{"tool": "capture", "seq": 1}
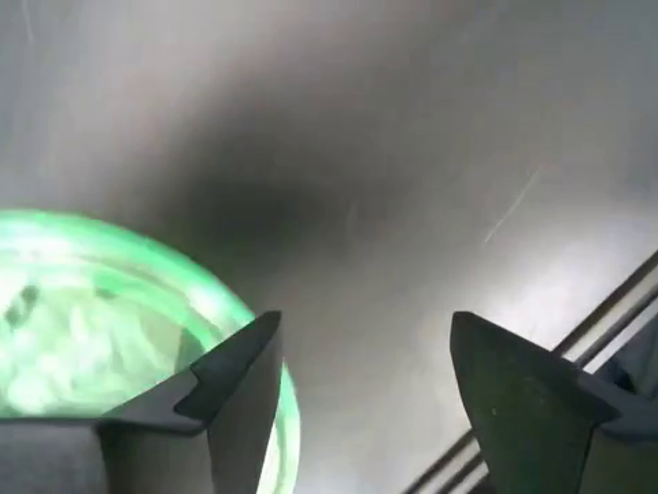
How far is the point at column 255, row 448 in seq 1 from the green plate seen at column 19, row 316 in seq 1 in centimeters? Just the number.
10.9
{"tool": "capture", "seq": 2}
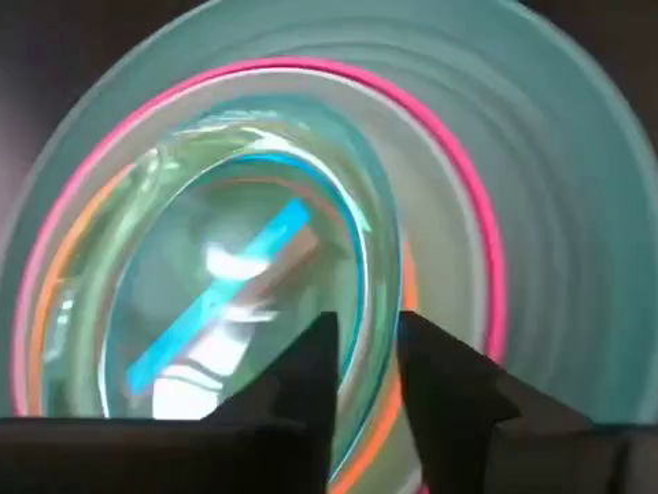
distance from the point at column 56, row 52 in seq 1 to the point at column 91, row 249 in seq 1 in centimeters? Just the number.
5.9
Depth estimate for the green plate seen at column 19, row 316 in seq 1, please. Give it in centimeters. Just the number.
14.3
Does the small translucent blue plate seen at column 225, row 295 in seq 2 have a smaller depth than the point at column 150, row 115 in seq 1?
no
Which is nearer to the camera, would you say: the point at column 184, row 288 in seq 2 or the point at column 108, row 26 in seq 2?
point at column 184, row 288 in seq 2
